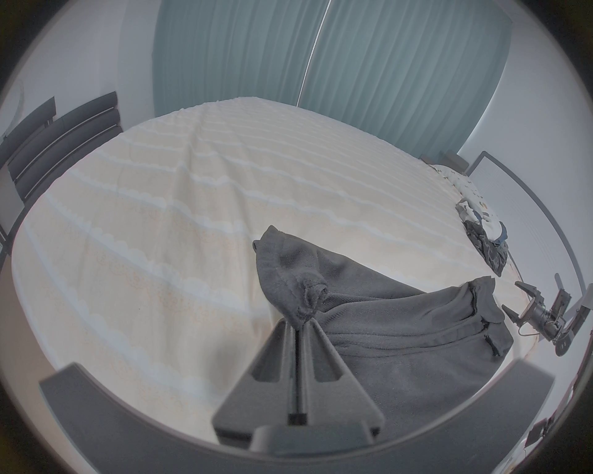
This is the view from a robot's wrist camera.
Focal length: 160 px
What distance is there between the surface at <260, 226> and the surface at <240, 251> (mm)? 42
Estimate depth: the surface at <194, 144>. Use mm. 270
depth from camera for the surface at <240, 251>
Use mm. 160
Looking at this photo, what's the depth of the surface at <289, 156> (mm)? 328
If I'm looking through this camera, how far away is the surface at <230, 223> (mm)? 177
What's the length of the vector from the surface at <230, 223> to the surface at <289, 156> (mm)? 228
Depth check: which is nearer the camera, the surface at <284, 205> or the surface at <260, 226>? surface at <260, 226>
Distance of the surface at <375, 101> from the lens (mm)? 1020
